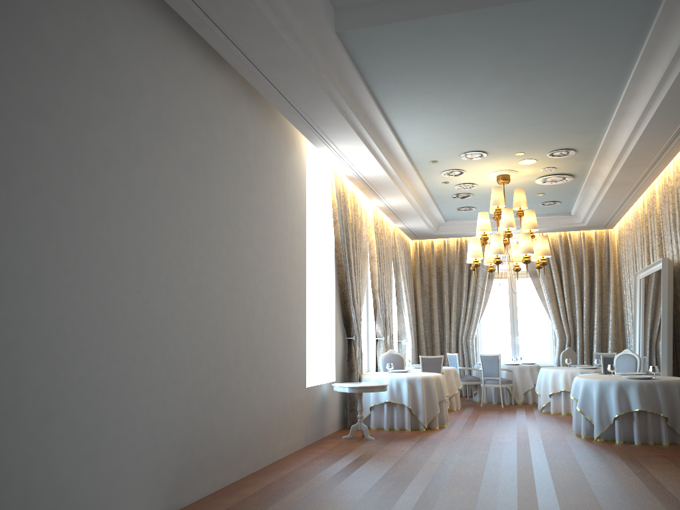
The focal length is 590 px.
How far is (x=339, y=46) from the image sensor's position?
583cm

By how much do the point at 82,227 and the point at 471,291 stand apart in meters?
12.3

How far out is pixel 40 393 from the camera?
3.54 m

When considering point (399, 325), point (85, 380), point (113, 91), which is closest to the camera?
point (85, 380)

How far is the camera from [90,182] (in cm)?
406

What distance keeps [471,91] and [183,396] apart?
472cm

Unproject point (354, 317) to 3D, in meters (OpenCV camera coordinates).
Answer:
(0.24, 1.04, 9.75)

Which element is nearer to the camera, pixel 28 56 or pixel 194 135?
pixel 28 56

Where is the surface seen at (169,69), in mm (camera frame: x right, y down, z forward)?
(-1475, -1601, 5080)

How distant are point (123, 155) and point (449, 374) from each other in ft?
29.7

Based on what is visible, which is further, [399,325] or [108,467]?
[399,325]

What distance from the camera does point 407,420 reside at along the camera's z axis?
917 cm

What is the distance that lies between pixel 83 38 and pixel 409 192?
752cm

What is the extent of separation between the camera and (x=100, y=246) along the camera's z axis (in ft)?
13.5

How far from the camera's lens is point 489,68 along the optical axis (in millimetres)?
6446

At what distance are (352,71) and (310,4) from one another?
1.33 metres

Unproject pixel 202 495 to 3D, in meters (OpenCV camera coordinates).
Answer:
(-1.23, 2.15, 5.27)

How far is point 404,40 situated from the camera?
19.1 feet

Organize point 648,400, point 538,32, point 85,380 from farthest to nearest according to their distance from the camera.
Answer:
1. point 648,400
2. point 538,32
3. point 85,380

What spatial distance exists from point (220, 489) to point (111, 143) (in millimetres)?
3329

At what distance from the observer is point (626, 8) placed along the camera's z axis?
5292 millimetres

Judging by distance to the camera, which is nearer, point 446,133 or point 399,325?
point 446,133

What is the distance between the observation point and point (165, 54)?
504 centimetres
